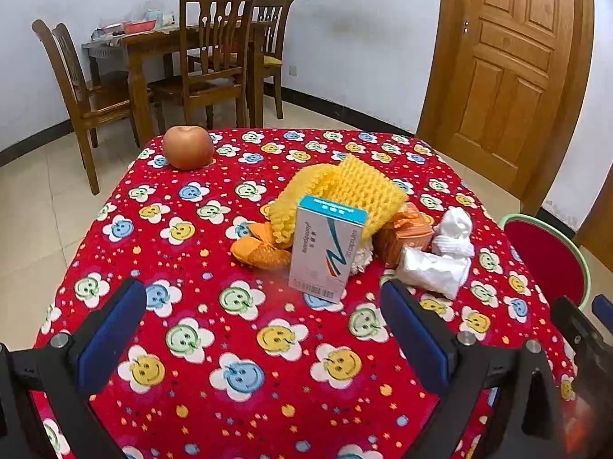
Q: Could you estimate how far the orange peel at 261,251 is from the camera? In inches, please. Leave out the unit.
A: 9.5
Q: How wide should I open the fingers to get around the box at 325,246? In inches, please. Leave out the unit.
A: 1.9
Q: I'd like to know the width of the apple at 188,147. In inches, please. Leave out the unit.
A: 3.0
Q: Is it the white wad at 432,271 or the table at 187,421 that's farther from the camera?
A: white wad
